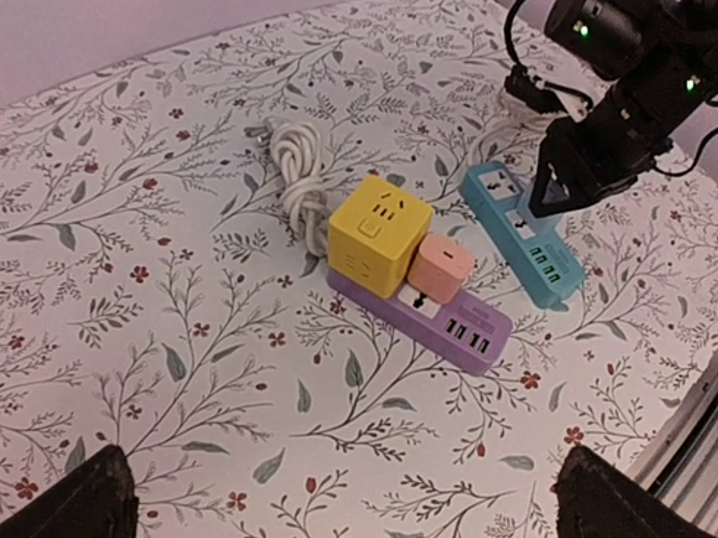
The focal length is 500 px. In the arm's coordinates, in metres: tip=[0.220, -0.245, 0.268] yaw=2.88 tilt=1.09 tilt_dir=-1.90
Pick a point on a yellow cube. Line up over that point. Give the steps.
Yellow cube: pixel (380, 226)
Going straight down, the gripper lands at: (296, 533)
Gap right in the picture ≈ 0.047 m
Gap up in the picture ≈ 0.202 m
Picture right, in the arm's axes = (cos(yaw), sin(yaw)) = (cos(2.88), sin(2.88)) = (-0.966, 0.259)
Picture up, in the arm's axes = (-sin(yaw), cos(yaw)) = (-0.259, -0.966)
Move = gap right × picture right + gap up × picture up = 0.047 × (-0.966, 0.259) + 0.202 × (-0.259, -0.966) = (-0.098, -0.183) m
New position = tip + move = (0.220, -0.245) + (-0.098, -0.183) = (0.122, -0.428) m
Length of the move = √((-0.098)² + (-0.183)²) = 0.208 m
Lined up already (within 0.02 m)? 0.208 ≥ 0.02, so no
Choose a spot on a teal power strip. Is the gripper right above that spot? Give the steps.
Teal power strip: pixel (529, 242)
Going straight down, the gripper lands at: (296, 533)
Gap right in the picture ≈ 0.204 m
Gap up in the picture ≈ 0.245 m
Picture right, in the arm's axes = (cos(yaw), sin(yaw)) = (cos(2.88), sin(2.88)) = (-0.966, 0.259)
Picture up, in the arm's axes = (-sin(yaw), cos(yaw)) = (-0.259, -0.966)
Move = gap right × picture right + gap up × picture up = 0.204 × (-0.966, 0.259) + 0.245 × (-0.259, -0.966) = (-0.261, -0.184) m
New position = tip + move = (0.220, -0.245) + (-0.261, -0.184) = (-0.041, -0.429) m
Length of the move = √((-0.261)² + (-0.184)²) = 0.319 m
Lined up (within 0.02 m)? 0.319 ≥ 0.02, so no
